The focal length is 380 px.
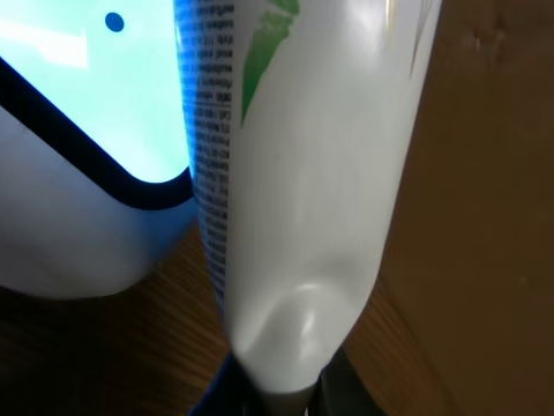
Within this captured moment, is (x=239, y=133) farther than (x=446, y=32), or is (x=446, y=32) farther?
(x=446, y=32)

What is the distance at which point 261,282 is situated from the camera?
0.235ft

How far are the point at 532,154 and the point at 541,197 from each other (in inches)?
1.37

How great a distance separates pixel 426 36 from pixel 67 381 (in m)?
0.152

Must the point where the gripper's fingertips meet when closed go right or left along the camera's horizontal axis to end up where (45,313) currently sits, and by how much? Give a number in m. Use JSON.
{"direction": "left", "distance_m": 0.080}

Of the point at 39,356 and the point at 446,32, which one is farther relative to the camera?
the point at 446,32

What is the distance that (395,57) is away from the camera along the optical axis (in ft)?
0.219

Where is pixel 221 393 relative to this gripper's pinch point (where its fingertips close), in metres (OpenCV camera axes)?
(-0.011, -0.004, -0.034)

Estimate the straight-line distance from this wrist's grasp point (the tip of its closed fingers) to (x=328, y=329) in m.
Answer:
0.025

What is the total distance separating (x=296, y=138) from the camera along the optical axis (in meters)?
0.065

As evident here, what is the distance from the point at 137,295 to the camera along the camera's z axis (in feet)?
0.502

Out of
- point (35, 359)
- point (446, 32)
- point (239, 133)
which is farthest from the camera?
point (446, 32)

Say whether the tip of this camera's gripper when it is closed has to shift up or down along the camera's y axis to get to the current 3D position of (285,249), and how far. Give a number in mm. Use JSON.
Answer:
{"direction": "up", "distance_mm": 27}

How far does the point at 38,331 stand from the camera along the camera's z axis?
0.414 feet

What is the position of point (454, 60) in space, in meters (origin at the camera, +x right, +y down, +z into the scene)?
(0.091, -0.076, 0.188)

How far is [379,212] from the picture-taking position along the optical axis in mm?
78

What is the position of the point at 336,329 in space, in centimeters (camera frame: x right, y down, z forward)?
(1.2, 2.4, 7.5)

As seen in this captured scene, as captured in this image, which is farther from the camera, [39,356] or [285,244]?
[39,356]

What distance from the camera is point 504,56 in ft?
0.585

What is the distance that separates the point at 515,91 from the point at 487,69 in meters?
0.019

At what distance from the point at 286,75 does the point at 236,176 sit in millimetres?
20

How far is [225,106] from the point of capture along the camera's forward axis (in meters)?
0.067

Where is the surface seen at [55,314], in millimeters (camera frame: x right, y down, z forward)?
(-76, 37, 130)

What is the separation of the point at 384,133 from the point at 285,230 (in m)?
0.026

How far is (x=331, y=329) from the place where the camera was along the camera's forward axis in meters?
0.074

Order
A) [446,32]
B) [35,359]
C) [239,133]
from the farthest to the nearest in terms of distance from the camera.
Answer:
[446,32], [35,359], [239,133]
